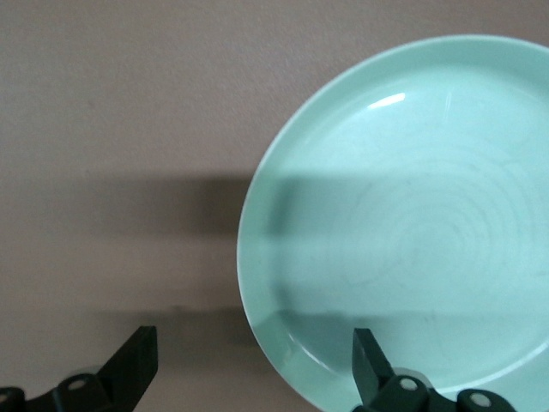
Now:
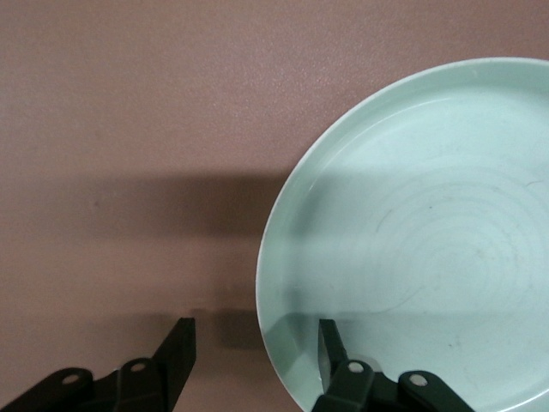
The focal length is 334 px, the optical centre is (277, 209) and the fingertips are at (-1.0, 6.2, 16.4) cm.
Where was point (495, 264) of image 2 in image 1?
[470, 241]
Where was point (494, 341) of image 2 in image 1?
[468, 315]
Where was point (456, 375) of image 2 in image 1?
[431, 349]
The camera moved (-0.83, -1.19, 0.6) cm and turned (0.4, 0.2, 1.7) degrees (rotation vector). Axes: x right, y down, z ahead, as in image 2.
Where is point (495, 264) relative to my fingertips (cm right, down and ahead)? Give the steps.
Same point in image 1: (470, 241)
Lens distortion: small
Without the rotation = (470, 241) rotated by (-0.4, -0.2, -1.7) degrees = (469, 238)
Disparity in x = 469 − 495 = -26 px
Pixels from centre = 469 − 277 = 192 px
Depth = (focal length × move right − pixels from centre × move ahead) / disparity = (334 × (-0.83) − 192 × 0.6) / (-26) = (-277.22 − 115.2) / (-26) = -392.42 / (-26) = 15.1 cm
Right of the camera = (x − centre x) × depth / focal length = (495 − 277) × 15.1 / 334 = 9.9 cm
Down from the camera = (y − centre y) × depth / focal length = (264 − 209) × 15.1 / 334 = 2.5 cm
Offset = (right, down, depth) − fingertips = (9.9, 2.5, 15.1) − (-1.0, 6.2, 16.4) = (10.9, -3.7, -1.3) cm
Between the fingers? no
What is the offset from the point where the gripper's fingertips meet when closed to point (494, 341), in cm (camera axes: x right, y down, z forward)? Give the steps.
Same point in image 1: (468, 315)
Lens distortion: small
Without the rotation = (468, 315) rotated by (-0.4, -0.2, -1.7) degrees = (470, 312)
Disparity in y = 312 − 341 = -29 px
Pixels from centre = 312 − 209 = 103 px
Depth = (focal length × move down − pixels from centre × move ahead) / disparity = (334 × (-1.19) − 103 × 0.6) / (-29) = (-397.46 − 61.8) / (-29) = -459.26 / (-29) = 15.8 cm
Right of the camera = (x − centre x) × depth / focal length = (494 − 277) × 15.8 / 334 = 10.3 cm
Down from the camera = (y − centre y) × depth / focal length = (341 − 209) × 15.8 / 334 = 6.2 cm
Offset = (right, down, depth) − fingertips = (10.3, 6.2, 15.8) − (-1.0, 6.2, 16.4) = (11.3, 0.0, -0.6) cm
Between the fingers? no
